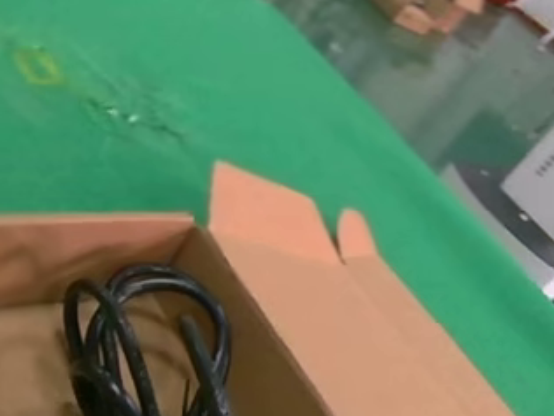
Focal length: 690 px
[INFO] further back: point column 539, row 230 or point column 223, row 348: Point column 539, row 230.
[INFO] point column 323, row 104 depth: 29 inches.
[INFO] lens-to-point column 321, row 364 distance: 13 inches.
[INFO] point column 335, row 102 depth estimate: 30 inches.
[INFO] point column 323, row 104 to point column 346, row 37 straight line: 131 inches.
